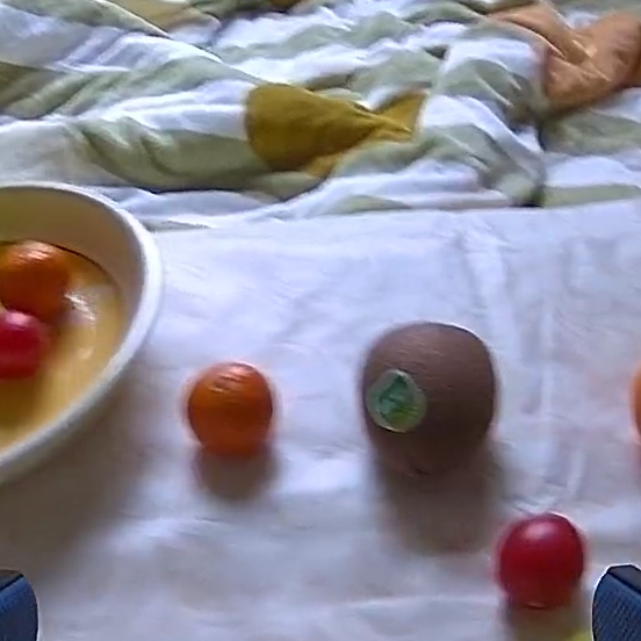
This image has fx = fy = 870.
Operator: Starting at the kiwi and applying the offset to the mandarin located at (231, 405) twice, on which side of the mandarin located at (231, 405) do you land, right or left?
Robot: left
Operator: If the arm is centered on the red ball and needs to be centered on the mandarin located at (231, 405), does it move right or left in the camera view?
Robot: left
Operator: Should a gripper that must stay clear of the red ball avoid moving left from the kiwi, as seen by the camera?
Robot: no
